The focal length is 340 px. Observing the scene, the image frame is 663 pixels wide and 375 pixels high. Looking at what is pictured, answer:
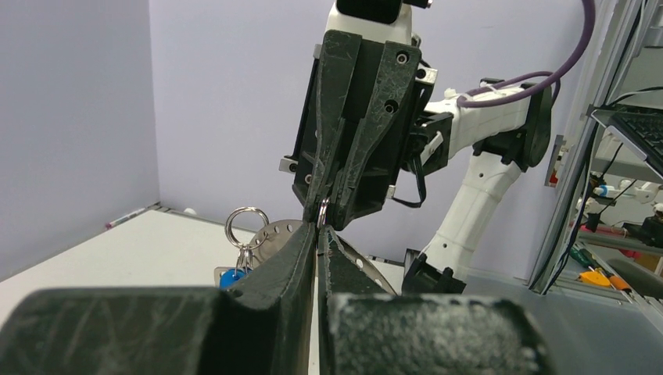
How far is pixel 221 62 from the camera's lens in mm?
840

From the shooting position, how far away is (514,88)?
44.7 centimetres

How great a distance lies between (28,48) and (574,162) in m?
1.051

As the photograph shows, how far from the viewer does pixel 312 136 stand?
0.214 m

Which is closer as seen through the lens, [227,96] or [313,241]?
[313,241]

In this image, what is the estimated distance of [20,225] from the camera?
0.660 meters

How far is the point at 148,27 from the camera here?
2.782 ft

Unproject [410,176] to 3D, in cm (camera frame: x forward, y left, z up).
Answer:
(79.5, -18.9, 3.5)

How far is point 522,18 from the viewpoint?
664mm

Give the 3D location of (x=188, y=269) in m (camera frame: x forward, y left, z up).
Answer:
(0.701, 0.293, -0.161)

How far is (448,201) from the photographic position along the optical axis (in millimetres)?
793

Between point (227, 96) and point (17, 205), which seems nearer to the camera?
point (17, 205)

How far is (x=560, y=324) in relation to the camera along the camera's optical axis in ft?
2.168

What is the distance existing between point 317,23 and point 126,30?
0.453 meters

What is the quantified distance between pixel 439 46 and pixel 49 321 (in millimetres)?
802

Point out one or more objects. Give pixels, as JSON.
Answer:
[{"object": "split ring", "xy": [247, 226]}, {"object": "blue tag", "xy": [229, 276]}]

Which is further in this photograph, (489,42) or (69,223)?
(69,223)

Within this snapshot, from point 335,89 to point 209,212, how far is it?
876 millimetres
